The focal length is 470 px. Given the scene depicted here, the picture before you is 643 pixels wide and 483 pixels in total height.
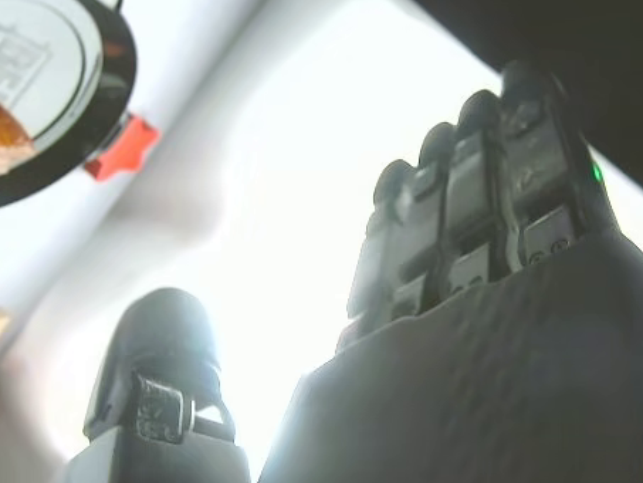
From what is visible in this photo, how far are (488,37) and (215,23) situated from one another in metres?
0.25

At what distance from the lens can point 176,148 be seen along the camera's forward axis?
46.6 centimetres

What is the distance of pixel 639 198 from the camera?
0.41m

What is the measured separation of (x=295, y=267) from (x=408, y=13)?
265 mm

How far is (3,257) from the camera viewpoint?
397mm

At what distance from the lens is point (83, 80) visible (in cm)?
32.4

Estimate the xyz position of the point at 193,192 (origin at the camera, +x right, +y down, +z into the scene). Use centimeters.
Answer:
(-12.0, -4.7, 47.0)

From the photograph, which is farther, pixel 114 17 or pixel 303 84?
pixel 303 84

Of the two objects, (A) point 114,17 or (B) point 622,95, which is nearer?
(A) point 114,17

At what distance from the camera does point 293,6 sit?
0.45m

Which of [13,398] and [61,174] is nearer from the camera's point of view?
[61,174]

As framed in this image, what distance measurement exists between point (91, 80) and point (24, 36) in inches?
2.19

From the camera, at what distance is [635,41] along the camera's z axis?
1.307 ft

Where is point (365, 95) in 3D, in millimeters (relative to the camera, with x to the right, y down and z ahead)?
(42, -139, 444)

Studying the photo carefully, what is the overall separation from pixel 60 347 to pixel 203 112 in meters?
0.27

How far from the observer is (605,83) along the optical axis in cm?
40.9

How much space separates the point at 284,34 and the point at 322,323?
279 millimetres

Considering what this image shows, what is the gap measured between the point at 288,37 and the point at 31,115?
22.7cm

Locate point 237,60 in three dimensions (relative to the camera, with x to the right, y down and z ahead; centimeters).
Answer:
(-7.7, -17.0, 45.4)

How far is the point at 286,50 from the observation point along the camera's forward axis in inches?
17.65

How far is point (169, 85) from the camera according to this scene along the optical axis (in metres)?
0.42
